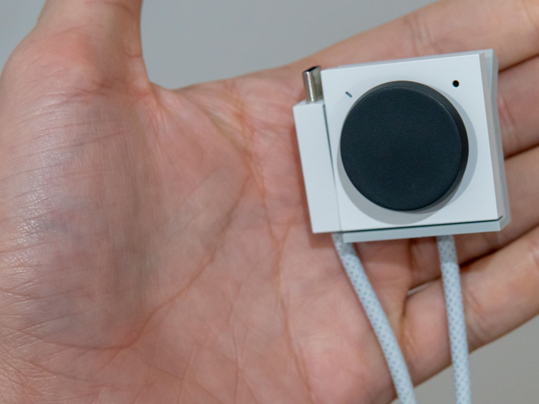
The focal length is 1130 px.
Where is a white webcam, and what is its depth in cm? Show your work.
Location: (403, 147)
Opposite edges: (300, 150), (503, 147)
Span in the image = sqrt((503 - 300)^2 + (150 - 147)^2) = 203 px
Actual span ≈ 4.0 cm
Distance = focal length * actual span / span in the image = 1130 * 4.0 / 203 = 22.3 cm
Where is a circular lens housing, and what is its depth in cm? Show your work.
Location: (404, 146)
Opposite edges: (366, 92), (443, 200)
Span in the image = sqrt((443 - 366)^2 + (200 - 92)^2) = 133 px
Actual span ≈ 2.6 cm
Distance = focal length * actual span / span in the image = 1130 * 2.6 / 133 = 22.1 cm
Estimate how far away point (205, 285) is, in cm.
24.7
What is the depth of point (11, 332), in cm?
22.3
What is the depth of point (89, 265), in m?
0.225
